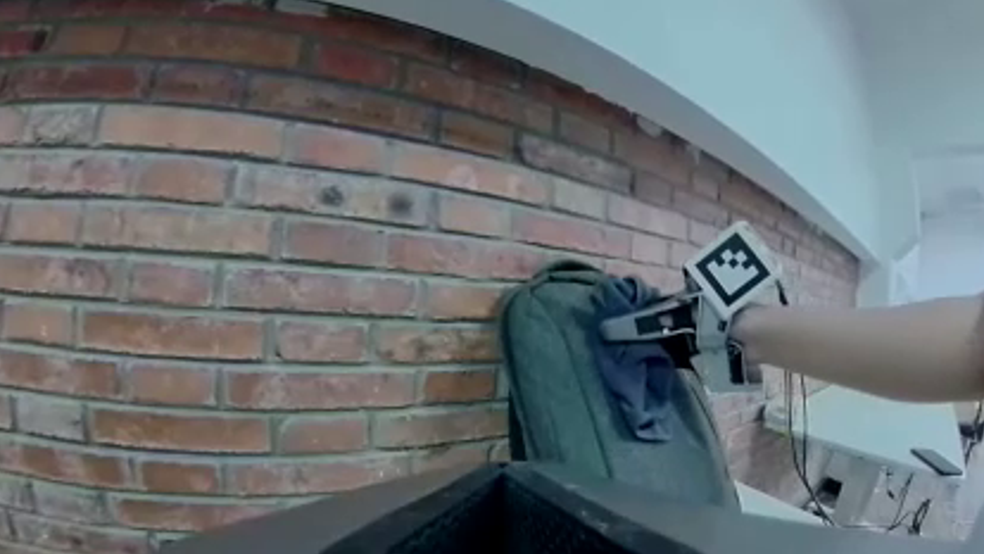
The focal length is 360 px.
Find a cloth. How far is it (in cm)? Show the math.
Position in the image: (635, 372)
Edge pixels: (617, 279), (651, 442)
Size in the image = sqrt((651 - 617)**2 + (442 - 279)**2) = 167 px
True size ~ 18.2 cm
Depth = focal length * true size / size in the image = 360 * 18.2 / 167 = 39.2 cm
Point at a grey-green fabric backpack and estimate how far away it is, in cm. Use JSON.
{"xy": [566, 417], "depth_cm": 33.9}
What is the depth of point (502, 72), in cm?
48.1
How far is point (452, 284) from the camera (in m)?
0.471
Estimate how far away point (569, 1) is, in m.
0.353
